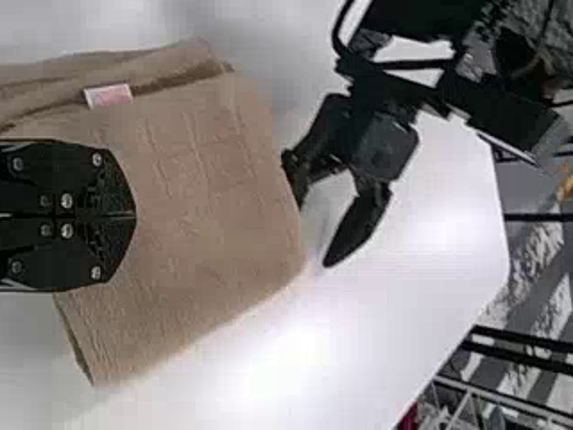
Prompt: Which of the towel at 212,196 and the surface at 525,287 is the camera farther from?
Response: The surface at 525,287.

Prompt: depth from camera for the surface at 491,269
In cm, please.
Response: About 69.1 cm.

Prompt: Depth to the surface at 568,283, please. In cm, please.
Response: About 374.0 cm.

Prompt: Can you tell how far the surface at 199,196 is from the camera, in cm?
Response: About 25.7 cm.

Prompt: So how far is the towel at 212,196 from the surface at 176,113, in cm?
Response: About 5.8 cm.

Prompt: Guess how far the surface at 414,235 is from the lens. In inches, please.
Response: About 20.9 in.

